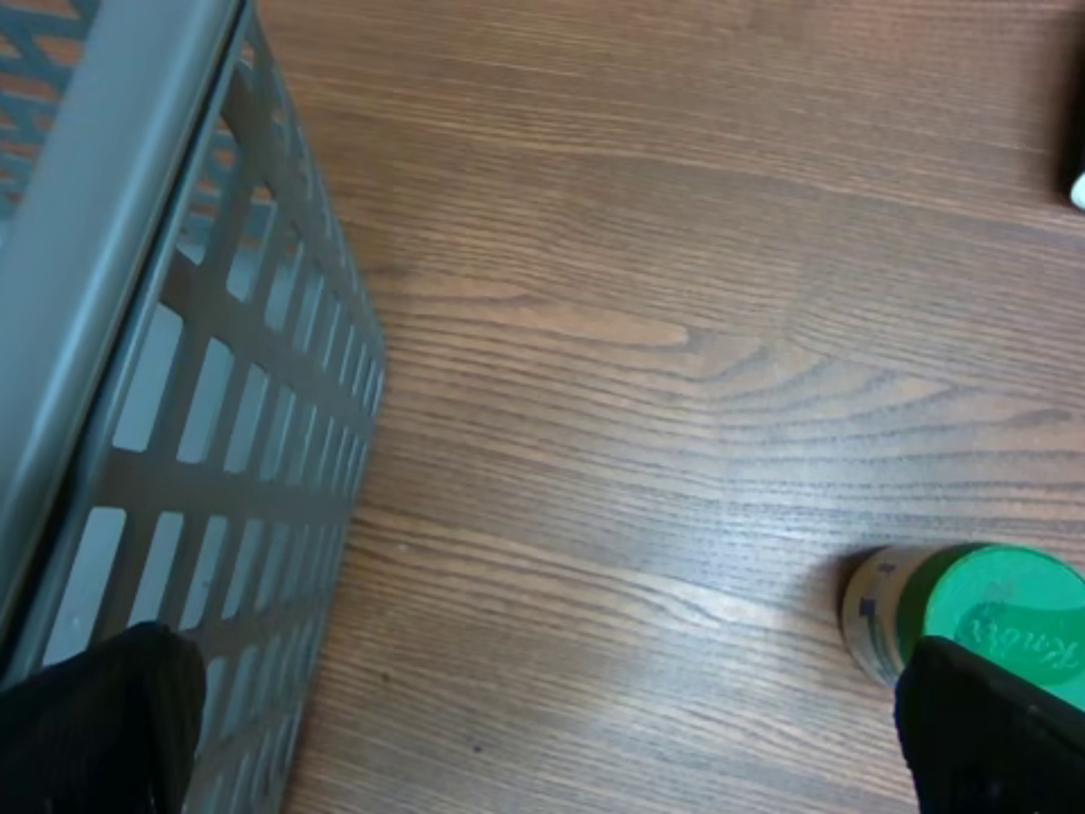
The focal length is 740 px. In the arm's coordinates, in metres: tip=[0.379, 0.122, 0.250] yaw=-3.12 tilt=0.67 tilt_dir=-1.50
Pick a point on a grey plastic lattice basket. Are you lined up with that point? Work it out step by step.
Grey plastic lattice basket: at (98, 362)
Where the gripper would land if it went straight down: (555, 597)
Gap right in the picture ≈ -0.050 m
Gap up in the picture ≈ 0.035 m
Picture right, in the arm's axes = (cos(yaw), sin(yaw)) = (cos(-3.12), sin(-3.12)) = (-1.000, -0.022)
Picture up, in the arm's axes = (-sin(yaw), cos(yaw)) = (0.022, -1.000)
Move = gap right * picture right + gap up * picture up = -0.050 * (-1.000, -0.022) + 0.035 * (0.022, -1.000) = (0.051, -0.034) m
New position = tip + move = (0.379, 0.122) + (0.051, -0.034) = (0.430, 0.088) m
Length of the move = sqrt(0.051^2 + (-0.034)^2) = 0.061 m
Lined up (within 0.02 m)? 0.061 >= 0.02, so no
